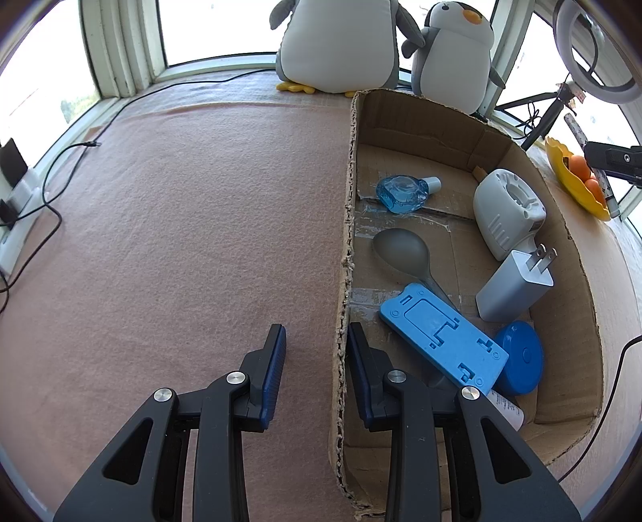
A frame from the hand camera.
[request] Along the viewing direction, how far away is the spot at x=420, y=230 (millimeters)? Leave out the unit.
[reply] 169
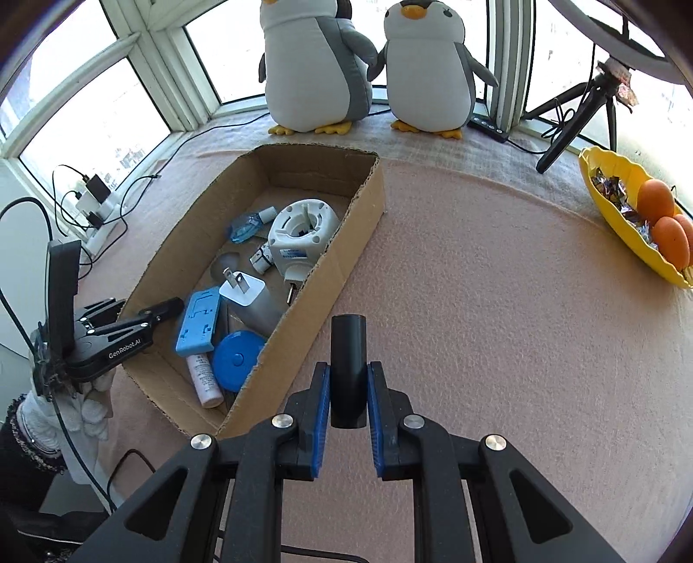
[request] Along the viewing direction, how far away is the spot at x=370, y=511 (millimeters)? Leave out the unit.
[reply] 147
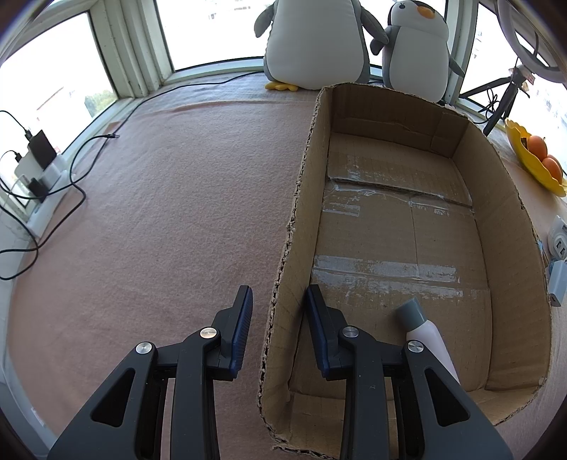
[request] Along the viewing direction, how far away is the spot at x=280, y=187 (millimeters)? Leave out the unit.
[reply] 182
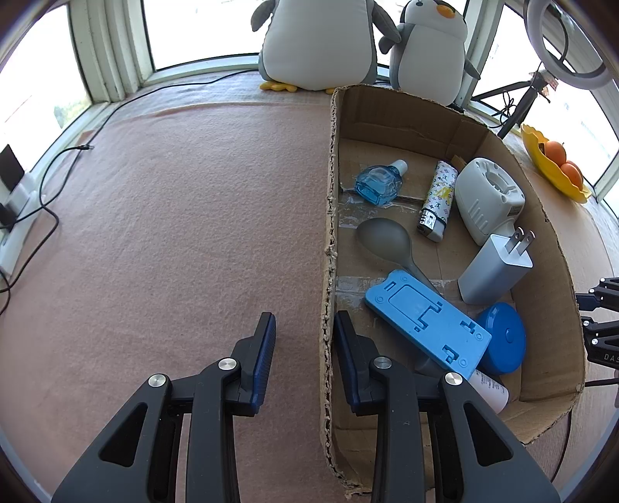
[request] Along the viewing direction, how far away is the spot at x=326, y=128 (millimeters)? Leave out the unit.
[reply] 231
